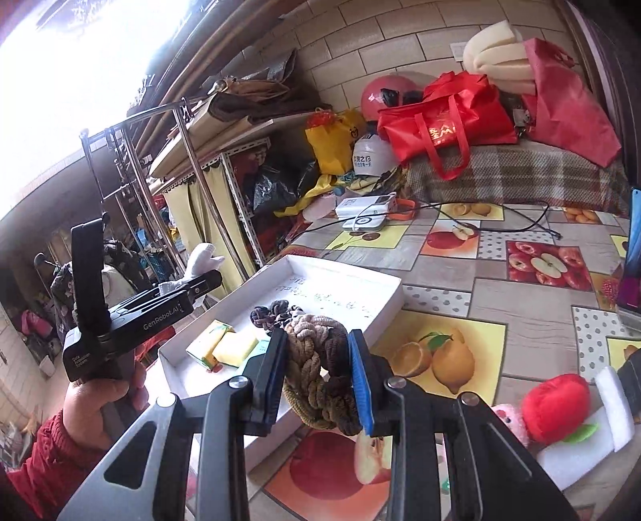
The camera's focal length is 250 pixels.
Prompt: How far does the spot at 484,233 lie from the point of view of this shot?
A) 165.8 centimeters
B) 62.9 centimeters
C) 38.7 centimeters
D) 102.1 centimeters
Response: C

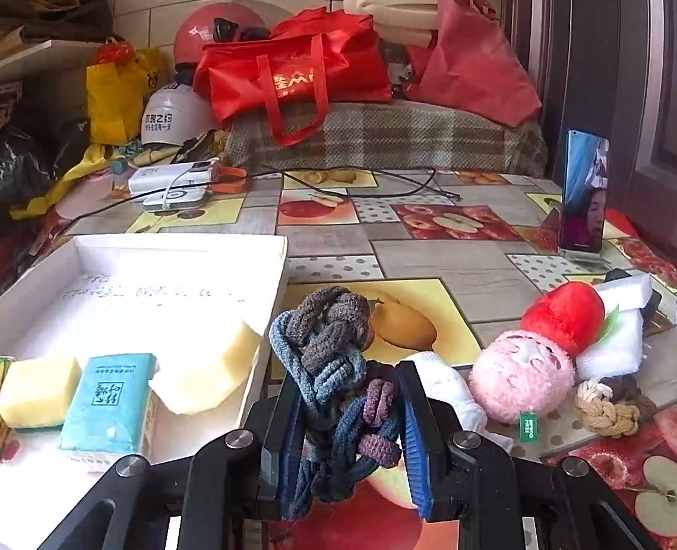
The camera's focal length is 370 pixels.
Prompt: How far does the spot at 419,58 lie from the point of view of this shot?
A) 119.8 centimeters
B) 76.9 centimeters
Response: B

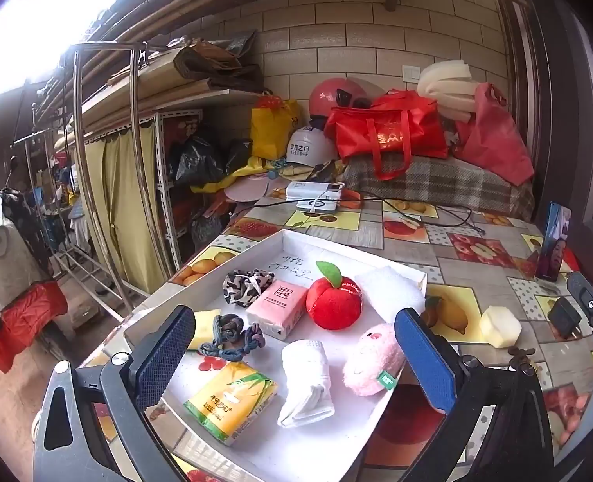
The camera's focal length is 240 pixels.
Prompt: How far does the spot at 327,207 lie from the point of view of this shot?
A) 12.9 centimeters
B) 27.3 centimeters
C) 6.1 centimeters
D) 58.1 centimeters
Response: D

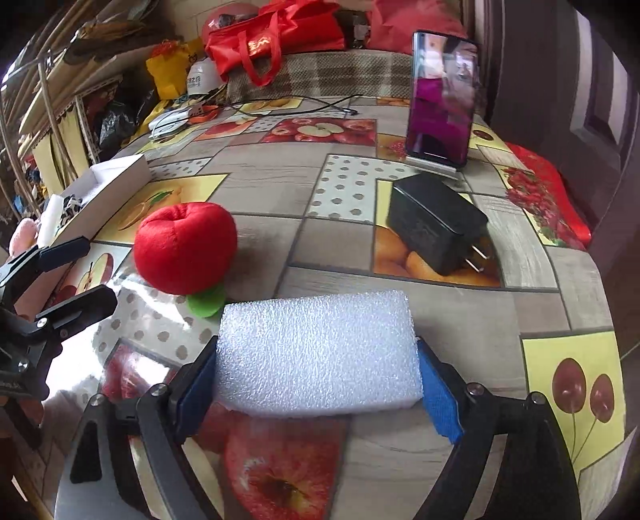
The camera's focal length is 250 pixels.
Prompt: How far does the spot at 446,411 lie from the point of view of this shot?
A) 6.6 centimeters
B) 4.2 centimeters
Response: A

